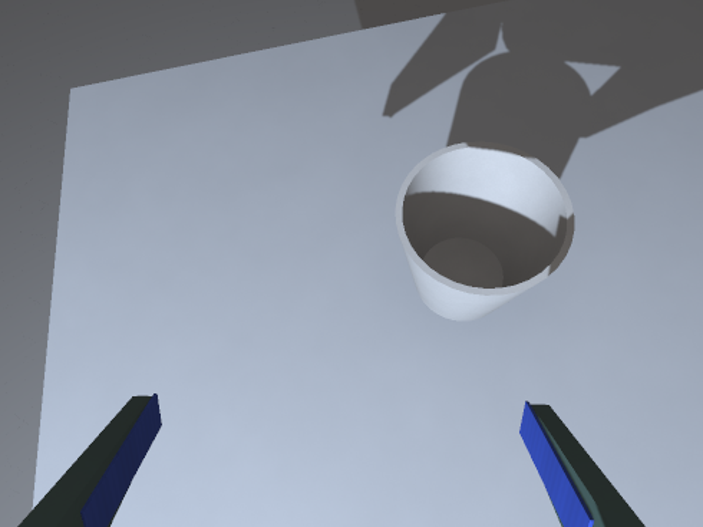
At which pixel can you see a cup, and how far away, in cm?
[481,227], 26.2 cm

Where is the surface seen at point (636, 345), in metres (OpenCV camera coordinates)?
(0.151, 0.043, 0.247)

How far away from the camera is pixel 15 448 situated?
1.145 m

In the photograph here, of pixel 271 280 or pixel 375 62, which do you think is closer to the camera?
pixel 271 280

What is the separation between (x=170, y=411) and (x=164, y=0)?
194.4 centimetres

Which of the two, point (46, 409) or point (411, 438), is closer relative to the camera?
point (411, 438)

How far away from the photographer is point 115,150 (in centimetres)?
32.9

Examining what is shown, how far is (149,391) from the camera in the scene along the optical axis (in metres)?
0.259

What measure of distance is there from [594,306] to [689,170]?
0.370 ft

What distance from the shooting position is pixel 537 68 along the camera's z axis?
32.7 centimetres

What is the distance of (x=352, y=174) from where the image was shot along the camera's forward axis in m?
0.304

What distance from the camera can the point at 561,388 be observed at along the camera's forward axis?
0.242m

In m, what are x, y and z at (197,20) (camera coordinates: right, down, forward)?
(-0.563, -0.886, 1.697)

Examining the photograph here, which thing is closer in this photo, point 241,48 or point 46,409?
point 46,409

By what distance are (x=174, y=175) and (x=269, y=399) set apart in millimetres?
166

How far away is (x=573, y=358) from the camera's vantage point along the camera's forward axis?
247 millimetres

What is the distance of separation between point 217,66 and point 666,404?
14.23 inches

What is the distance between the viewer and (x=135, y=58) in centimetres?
164.7
